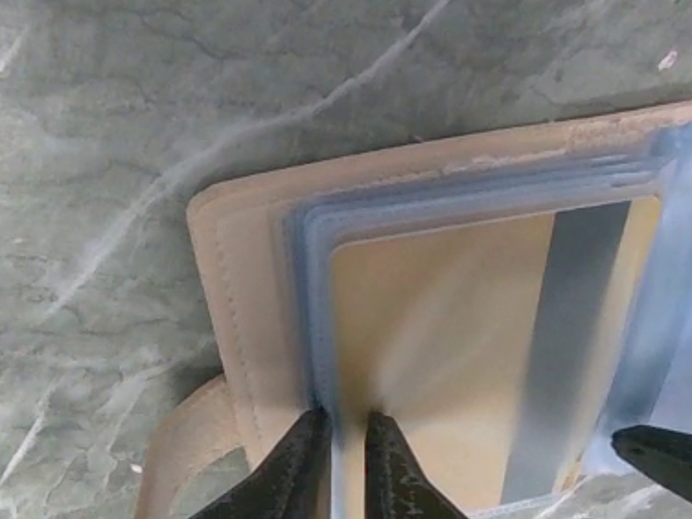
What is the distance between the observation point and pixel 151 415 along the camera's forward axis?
0.15 meters

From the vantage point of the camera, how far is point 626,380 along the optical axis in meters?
0.16

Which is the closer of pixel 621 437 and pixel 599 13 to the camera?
pixel 599 13

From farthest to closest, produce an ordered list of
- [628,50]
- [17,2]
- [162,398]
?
[162,398], [628,50], [17,2]

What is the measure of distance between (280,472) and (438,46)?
2.47 inches

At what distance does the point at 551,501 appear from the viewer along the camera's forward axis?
0.20 m

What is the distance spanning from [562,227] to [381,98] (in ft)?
0.12

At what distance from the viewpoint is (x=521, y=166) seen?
12.8cm

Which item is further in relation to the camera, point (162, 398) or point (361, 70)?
point (162, 398)

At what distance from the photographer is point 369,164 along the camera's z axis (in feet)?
0.40

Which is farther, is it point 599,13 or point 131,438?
point 131,438

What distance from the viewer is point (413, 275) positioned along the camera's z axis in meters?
0.13

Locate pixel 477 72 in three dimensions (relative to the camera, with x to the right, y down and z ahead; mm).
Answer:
(19, -27, 117)

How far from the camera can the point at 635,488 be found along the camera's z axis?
0.700ft

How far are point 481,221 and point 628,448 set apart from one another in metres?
0.07

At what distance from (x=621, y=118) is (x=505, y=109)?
0.02 metres

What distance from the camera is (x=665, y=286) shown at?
0.15 metres

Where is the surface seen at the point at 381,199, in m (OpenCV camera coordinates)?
(0.006, -0.009, 0.125)

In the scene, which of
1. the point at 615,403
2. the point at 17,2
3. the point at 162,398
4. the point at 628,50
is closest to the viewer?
the point at 17,2

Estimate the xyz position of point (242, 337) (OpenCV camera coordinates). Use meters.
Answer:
(-0.018, 0.014, 0.138)

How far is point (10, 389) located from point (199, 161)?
5.4 centimetres

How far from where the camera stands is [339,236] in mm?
124
